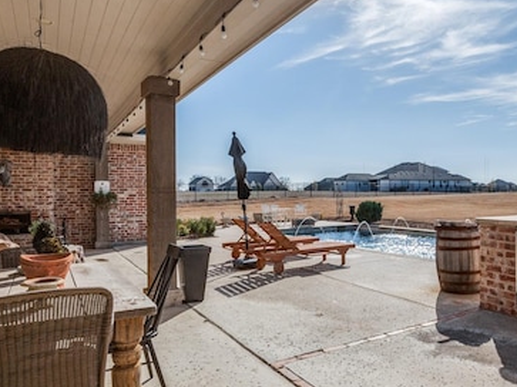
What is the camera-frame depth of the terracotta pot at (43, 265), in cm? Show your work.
Edges: (20, 265), (70, 264)
True size across the line of sight ≈ 34.1 cm
Size in the image = sqrt((70 - 20)^2 + (265 - 264)^2) = 50 px
Focal length ≈ 400 px
Depth = focal length * true size / size in the image = 400 * 34.1 / 50 = 272.8 cm
